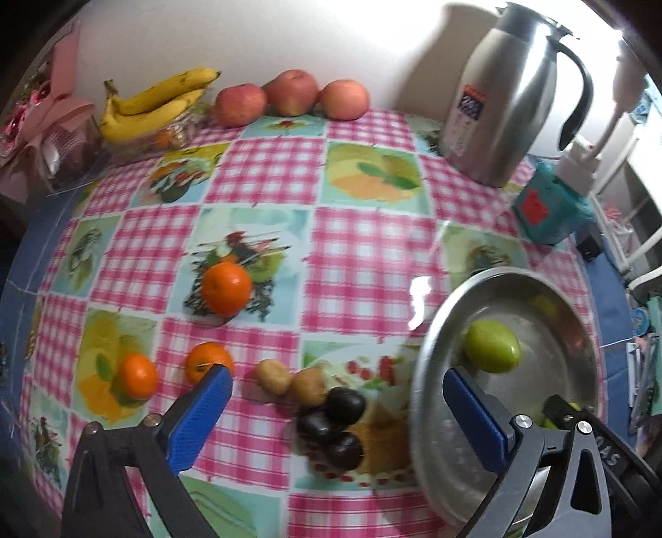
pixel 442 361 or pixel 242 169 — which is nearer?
pixel 442 361

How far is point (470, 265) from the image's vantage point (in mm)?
221

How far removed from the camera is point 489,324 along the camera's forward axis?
0.171 meters

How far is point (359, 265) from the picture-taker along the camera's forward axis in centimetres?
21.3

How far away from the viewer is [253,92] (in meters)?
0.264

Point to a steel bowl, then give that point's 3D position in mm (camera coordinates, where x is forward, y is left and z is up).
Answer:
(430, 363), at (158, -65, -49)

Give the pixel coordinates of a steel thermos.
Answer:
(505,95)

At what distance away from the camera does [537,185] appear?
20.9 centimetres

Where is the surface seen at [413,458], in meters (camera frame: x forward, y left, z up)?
(0.125, -0.048, -0.102)

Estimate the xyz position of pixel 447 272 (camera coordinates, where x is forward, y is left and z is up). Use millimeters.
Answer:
(216, -102, 17)

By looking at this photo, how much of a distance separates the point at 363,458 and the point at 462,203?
0.274m

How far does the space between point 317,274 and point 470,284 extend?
122 millimetres

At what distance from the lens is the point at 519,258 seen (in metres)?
0.232

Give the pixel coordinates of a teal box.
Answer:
[550,212]

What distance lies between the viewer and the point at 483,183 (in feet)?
0.910

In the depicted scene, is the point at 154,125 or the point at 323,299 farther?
the point at 154,125

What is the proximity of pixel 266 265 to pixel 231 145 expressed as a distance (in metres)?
0.203

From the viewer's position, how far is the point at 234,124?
0.291 m

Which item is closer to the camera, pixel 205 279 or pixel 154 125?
pixel 205 279

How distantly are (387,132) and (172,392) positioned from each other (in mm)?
399
